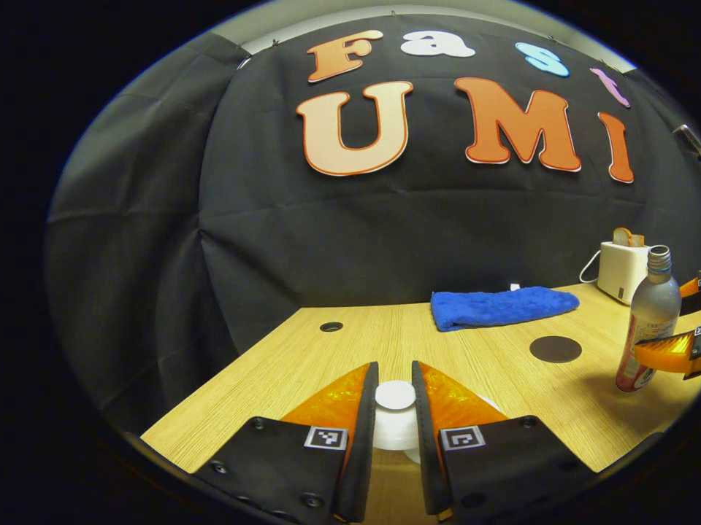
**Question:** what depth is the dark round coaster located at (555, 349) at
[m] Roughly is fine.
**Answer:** Approx. 0.25 m.

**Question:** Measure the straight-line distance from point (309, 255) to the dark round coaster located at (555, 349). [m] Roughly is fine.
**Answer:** Approx. 0.61 m.

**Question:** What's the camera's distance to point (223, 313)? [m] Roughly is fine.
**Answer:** Approx. 0.65 m.

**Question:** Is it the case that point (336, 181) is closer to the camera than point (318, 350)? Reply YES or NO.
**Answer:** NO.

